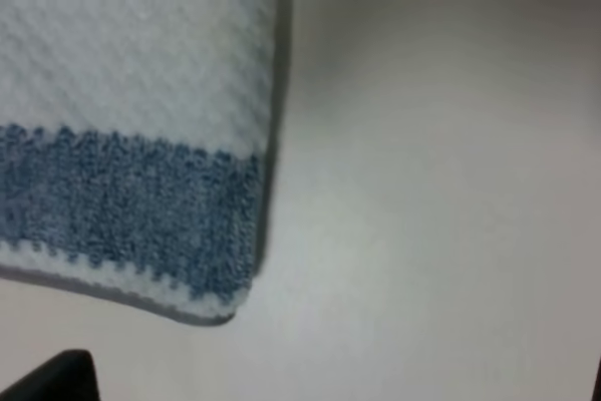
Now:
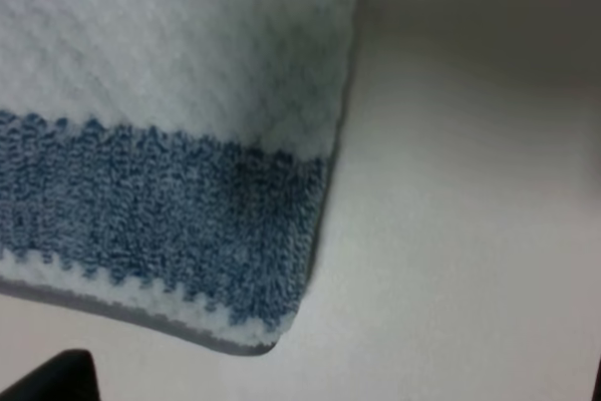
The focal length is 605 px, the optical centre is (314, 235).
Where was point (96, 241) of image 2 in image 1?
[75, 232]
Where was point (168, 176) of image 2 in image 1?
[131, 174]
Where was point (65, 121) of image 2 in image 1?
[41, 130]
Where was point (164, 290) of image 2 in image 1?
[135, 272]
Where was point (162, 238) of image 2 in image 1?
[131, 228]
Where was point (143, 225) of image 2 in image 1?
[113, 217]
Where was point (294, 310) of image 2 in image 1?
[246, 286]
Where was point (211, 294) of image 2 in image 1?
[174, 274]
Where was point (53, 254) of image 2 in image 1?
[41, 243]
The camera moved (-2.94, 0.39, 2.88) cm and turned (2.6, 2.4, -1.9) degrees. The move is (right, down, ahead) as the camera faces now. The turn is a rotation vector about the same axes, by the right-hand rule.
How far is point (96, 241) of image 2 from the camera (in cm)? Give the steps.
In image 1: (75, 232)
Lens distortion: small
With the camera's turn undone = (75, 232) rotated by (-2.6, -2.4, 1.9) degrees = (45, 251)
Parallax in x = 45 - 96 = -51 px
Pixels from centre = 45 - 314 = -269 px
Depth = (focal length * move right - pixels from centre * move ahead) / parallax = (605 * (-2.94) - (-269) * 2.88) / (-51) = (-1778.7 - (-774.72)) / (-51) = -1003.98 / (-51) = 19.7 cm
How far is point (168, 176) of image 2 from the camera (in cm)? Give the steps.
In image 1: (131, 174)
Lens distortion: small
With the camera's turn undone = (131, 174) rotated by (-2.6, -2.4, 1.9) degrees = (105, 194)
Parallax in x = 105 - 168 = -63 px
Pixels from centre = 105 - 314 = -209 px
Depth = (focal length * move right - pixels from centre * move ahead) / parallax = (605 * (-2.94) - (-209) * 2.88) / (-63) = (-1778.7 - (-601.92)) / (-63) = -1176.78 / (-63) = 18.7 cm
